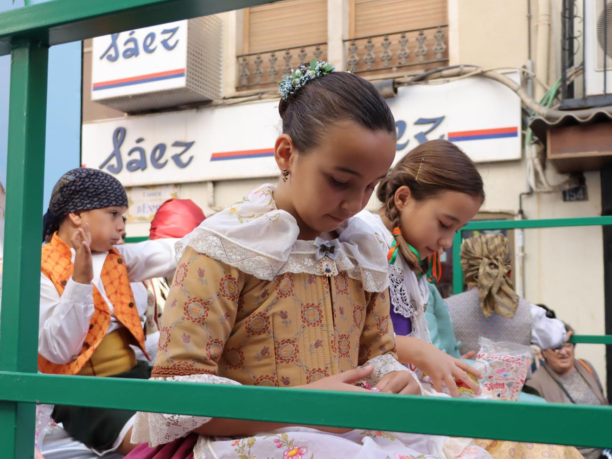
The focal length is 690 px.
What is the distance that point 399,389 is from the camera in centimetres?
124

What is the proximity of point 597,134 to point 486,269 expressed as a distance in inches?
149

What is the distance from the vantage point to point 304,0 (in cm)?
860

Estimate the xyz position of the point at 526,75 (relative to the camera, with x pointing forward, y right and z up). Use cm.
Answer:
(724, 227, 159)

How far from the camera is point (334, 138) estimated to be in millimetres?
1283

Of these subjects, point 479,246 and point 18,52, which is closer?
point 18,52

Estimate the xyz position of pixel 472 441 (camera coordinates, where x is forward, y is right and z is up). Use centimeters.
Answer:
(153, 36, -46)

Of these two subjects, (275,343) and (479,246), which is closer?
(275,343)

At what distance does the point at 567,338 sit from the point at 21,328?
3026 mm

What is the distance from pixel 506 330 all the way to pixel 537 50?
15.5 ft

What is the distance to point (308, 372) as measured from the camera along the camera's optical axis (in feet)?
4.28

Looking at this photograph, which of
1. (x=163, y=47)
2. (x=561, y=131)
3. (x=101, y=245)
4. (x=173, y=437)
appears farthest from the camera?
(x=163, y=47)

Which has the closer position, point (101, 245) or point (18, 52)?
point (18, 52)

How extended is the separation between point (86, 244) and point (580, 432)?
6.77 feet

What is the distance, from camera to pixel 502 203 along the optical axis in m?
7.28

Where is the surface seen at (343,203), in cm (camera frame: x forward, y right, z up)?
(130, 7, 5)

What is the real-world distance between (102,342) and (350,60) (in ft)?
20.1

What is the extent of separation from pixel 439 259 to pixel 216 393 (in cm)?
196

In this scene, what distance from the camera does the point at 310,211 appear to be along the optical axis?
132cm

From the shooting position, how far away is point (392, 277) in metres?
2.08

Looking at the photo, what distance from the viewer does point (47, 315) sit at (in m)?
2.49

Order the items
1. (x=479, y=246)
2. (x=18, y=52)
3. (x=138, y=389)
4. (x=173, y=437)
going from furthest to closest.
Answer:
1. (x=479, y=246)
2. (x=173, y=437)
3. (x=18, y=52)
4. (x=138, y=389)

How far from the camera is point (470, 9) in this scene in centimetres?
757
